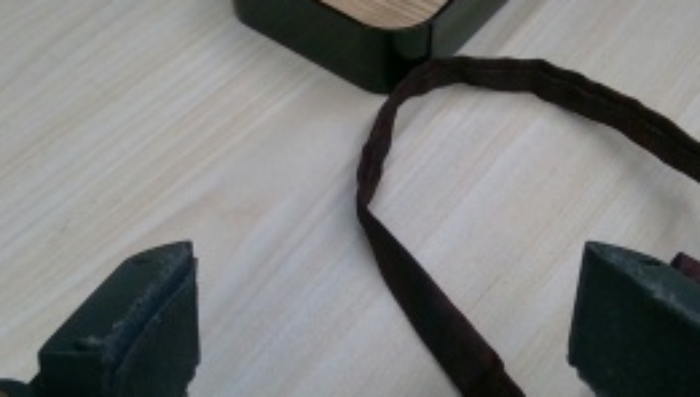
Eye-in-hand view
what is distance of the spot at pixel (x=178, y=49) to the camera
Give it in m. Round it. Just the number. 0.24
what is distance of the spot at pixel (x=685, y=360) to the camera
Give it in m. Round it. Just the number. 0.07
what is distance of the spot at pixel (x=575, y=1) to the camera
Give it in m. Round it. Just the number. 0.25
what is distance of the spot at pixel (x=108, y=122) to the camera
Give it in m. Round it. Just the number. 0.22
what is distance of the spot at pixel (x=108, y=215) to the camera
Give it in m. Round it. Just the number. 0.20
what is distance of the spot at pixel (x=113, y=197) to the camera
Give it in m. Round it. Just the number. 0.20
